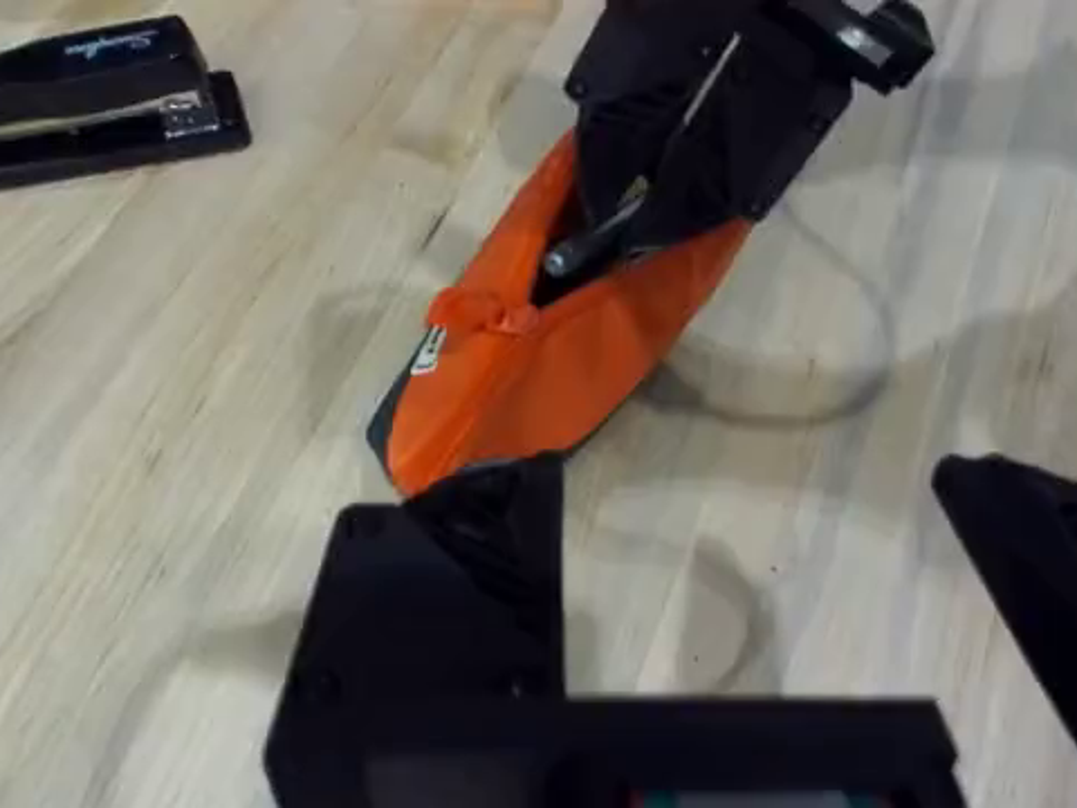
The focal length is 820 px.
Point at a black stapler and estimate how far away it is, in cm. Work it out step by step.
Pixel: (95, 102)
Edges: (31, 44), (53, 179)
Apparent span = sqrt((53 - 31)^2 + (179 - 44)^2) = 137 px
Physical span: about 6.3 cm
Distance from the camera = focal length * physical span / apparent span = 820 * 6.3 / 137 = 37.7 cm
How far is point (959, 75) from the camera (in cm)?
52.1
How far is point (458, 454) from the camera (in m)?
0.32
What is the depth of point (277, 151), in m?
0.42
